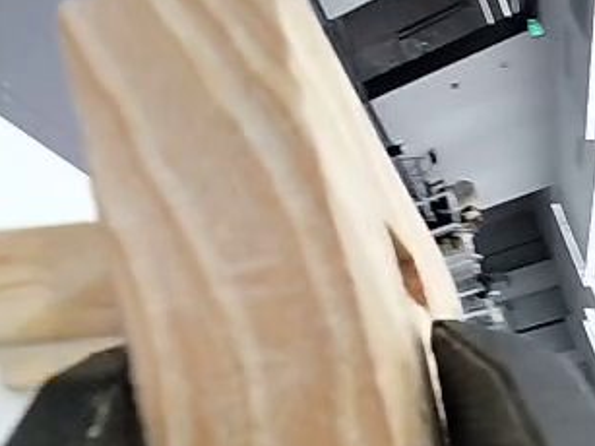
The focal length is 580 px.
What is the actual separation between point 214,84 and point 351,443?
0.156ft

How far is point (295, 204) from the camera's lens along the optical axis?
0.071 m

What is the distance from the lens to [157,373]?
67 millimetres

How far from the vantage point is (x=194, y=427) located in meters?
0.065

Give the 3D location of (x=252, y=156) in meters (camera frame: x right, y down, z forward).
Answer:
(-0.005, -0.008, 0.074)

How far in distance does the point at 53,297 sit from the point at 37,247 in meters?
0.011

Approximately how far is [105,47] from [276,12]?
0.024m

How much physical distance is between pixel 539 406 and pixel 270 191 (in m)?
0.040

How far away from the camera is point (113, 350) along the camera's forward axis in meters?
0.083

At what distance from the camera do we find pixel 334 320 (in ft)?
0.215

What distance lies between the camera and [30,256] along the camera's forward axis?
0.309 feet

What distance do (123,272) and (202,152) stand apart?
0.059 feet

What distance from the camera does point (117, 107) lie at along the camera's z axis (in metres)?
0.080

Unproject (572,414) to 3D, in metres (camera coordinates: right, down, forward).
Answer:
(0.030, 0.021, 0.063)

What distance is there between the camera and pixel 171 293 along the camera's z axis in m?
0.070

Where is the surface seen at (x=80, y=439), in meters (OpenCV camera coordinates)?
(-0.025, 0.025, 0.063)

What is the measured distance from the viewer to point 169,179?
2.97 inches
